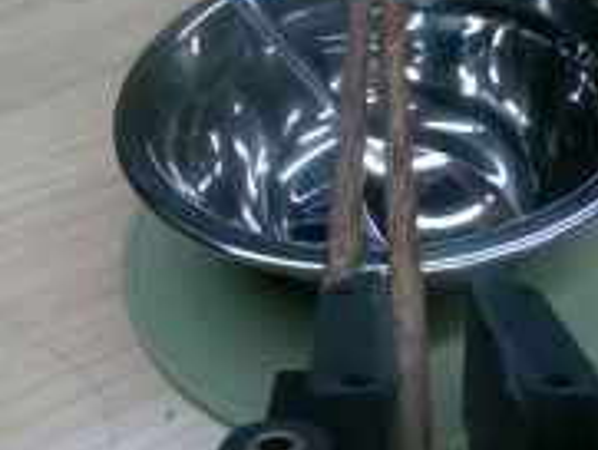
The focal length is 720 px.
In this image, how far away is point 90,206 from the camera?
1.075 ft

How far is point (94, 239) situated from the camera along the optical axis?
313 mm

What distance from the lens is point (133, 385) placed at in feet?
0.851

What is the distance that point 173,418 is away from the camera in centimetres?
24.6

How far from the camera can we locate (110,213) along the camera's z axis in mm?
323
